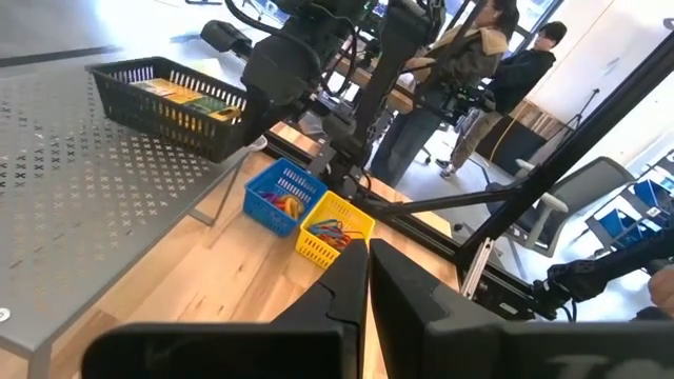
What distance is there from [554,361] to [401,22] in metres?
0.572

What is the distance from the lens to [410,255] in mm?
760

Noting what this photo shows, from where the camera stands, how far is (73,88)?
38.0 centimetres

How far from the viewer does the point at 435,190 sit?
10.569 feet

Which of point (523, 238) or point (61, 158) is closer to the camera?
point (61, 158)

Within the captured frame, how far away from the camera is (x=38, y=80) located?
0.363 meters

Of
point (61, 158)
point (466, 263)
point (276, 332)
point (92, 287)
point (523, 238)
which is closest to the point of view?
point (276, 332)

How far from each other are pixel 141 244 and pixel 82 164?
0.104m

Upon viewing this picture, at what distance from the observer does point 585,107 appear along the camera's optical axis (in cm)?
438.7

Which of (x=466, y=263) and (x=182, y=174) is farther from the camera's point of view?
(x=466, y=263)

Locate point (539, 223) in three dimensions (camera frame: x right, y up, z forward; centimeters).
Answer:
(132.0, -20.3, 222.9)

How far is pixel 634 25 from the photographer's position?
150.42 inches

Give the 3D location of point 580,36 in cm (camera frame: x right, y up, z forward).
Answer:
(289.4, 187.6, 403.8)

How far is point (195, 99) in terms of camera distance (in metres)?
0.407

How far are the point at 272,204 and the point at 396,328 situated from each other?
19.84 inches

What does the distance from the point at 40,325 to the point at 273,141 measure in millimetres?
643

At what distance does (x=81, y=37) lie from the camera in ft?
7.658
